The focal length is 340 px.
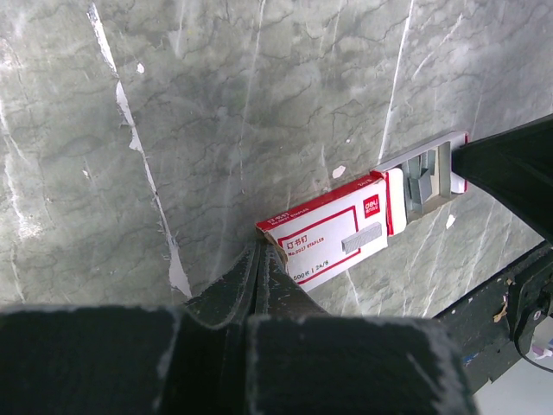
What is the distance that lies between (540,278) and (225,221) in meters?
0.310

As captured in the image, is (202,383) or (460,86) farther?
(460,86)

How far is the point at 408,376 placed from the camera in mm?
30

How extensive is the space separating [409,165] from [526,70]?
0.120 meters

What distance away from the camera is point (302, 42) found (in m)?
0.138

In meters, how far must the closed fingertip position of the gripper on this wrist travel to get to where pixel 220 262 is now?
0.019

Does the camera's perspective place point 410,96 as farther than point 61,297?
Yes

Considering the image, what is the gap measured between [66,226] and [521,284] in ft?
1.104

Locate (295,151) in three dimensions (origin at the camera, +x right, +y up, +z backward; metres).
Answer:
(0.009, 0.026, -0.150)

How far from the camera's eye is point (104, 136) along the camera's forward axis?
0.367ft

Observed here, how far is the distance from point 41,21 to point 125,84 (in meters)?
0.026

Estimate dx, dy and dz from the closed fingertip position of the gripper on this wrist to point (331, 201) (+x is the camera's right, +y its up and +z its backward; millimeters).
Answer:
(31, 21, -6)

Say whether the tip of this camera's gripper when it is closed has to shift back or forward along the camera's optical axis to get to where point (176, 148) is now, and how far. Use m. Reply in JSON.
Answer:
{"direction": "back", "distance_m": 0.025}

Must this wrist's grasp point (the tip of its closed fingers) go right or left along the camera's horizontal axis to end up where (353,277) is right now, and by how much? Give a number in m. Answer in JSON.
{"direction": "right", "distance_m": 0.050}

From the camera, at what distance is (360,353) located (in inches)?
1.25

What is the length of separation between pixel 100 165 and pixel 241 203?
0.055 m

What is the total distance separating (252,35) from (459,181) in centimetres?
14.7

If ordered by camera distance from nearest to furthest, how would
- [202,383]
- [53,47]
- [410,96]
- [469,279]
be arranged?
1. [202,383]
2. [53,47]
3. [410,96]
4. [469,279]

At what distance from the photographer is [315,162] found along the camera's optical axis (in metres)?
0.157

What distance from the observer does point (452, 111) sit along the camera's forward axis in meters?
0.195

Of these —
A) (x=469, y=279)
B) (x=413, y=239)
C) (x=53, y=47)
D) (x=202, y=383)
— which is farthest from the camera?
(x=469, y=279)

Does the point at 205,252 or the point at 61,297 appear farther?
the point at 205,252

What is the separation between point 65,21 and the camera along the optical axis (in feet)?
0.324

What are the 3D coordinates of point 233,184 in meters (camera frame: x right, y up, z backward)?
(-0.017, 0.010, -0.140)

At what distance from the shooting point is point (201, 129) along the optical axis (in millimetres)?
127

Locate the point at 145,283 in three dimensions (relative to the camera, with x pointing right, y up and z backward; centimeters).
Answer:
(-5.1, -2.9, -13.2)

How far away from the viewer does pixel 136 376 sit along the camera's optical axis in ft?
0.100
